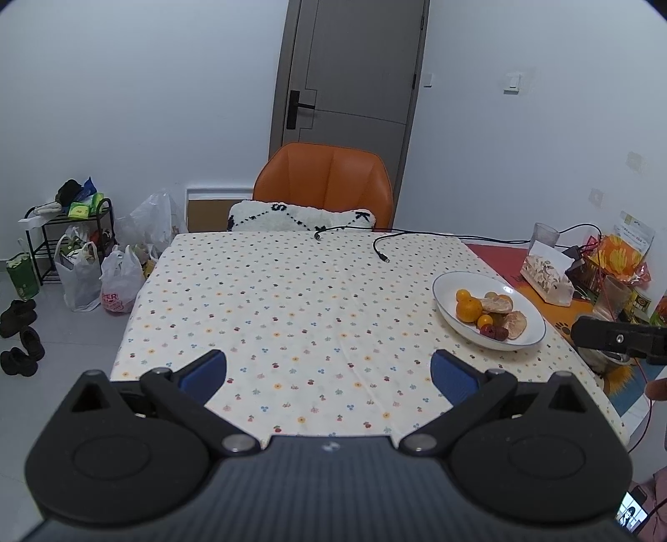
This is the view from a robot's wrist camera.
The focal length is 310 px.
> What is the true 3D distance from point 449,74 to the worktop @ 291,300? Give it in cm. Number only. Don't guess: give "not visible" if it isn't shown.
165.3
